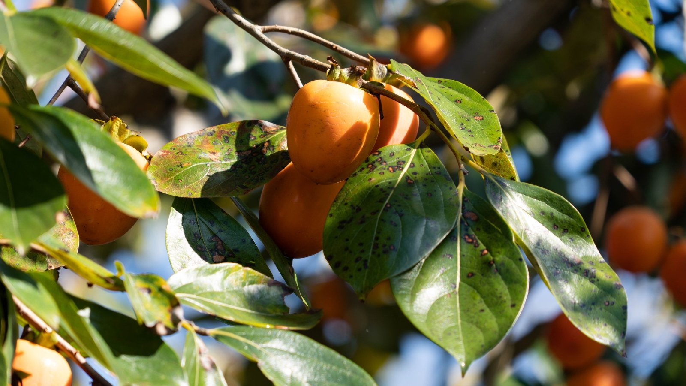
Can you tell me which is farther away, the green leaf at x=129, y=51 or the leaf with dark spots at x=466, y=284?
The leaf with dark spots.

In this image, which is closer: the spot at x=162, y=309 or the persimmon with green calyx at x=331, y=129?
The spot at x=162, y=309.

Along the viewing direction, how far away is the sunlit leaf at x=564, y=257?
68.1 centimetres.

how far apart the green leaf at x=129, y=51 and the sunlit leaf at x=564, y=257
32.2 centimetres.

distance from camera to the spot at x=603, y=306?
66.3 centimetres.

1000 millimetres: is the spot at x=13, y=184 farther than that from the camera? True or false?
False.

